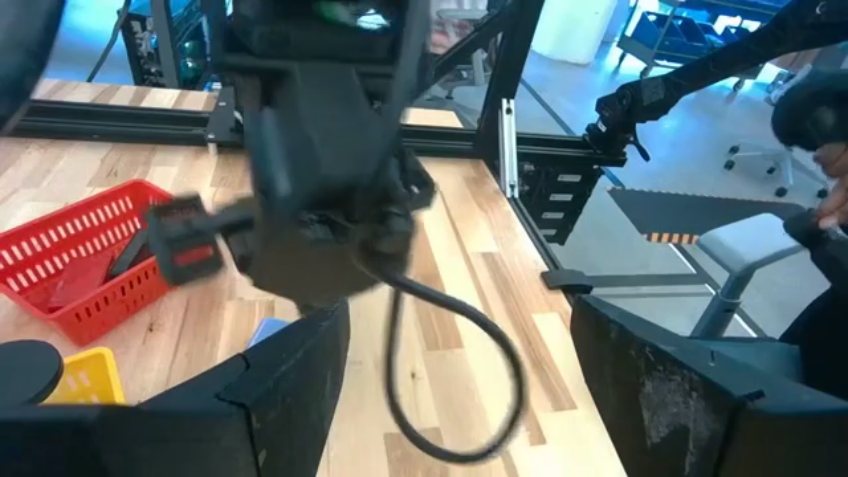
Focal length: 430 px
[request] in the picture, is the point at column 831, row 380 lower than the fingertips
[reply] Yes.
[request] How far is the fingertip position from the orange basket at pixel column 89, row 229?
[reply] The fingertips are 440 mm from the orange basket at pixel column 89, row 229.
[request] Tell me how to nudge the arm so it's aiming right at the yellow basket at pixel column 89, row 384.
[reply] The move is 241 mm left and 135 mm down.
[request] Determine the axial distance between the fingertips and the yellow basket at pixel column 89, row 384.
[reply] Roughly 142 mm ahead of the tips.
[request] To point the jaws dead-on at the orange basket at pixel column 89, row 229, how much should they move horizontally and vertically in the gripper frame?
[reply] Aligning the claw with the orange basket at pixel column 89, row 229 in gripper coordinates takes 330 mm left and 70 mm down.
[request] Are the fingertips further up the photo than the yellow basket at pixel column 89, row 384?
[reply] Yes.
